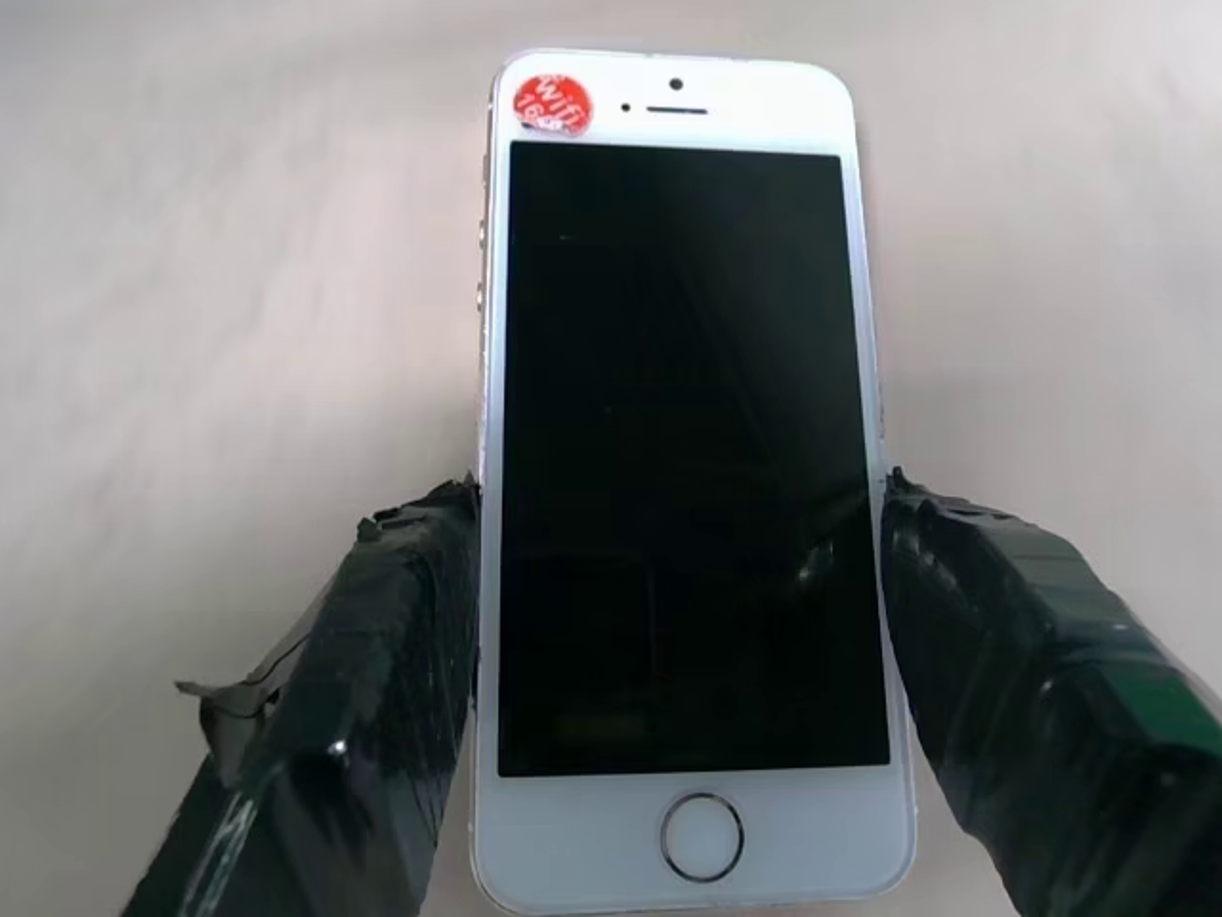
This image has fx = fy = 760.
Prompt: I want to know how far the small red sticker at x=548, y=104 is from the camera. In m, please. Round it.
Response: 0.11 m.

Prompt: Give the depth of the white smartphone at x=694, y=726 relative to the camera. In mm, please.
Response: 93 mm.

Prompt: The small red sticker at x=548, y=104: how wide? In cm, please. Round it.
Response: 1 cm.

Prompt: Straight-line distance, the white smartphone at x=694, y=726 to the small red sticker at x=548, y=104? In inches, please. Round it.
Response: 4 in.

